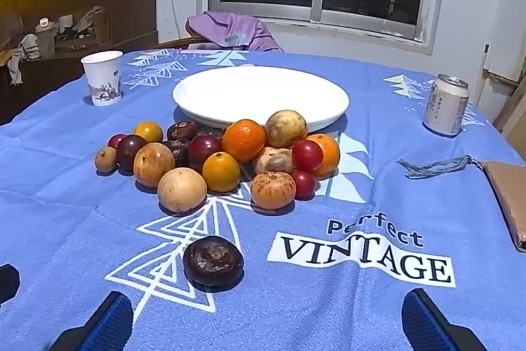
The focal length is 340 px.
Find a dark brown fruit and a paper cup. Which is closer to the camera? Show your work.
Dark brown fruit: pixel (211, 261), depth ~ 22.9 cm
Paper cup: pixel (102, 64), depth ~ 46.0 cm
Compare the depths: 22.9 < 46.0
Answer: dark brown fruit
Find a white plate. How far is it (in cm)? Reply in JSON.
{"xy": [229, 94], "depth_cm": 52.7}
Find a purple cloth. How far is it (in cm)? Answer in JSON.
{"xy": [229, 30], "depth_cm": 124.3}
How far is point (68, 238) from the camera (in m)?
0.257
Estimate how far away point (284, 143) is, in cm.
34.5
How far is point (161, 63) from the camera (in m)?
0.711
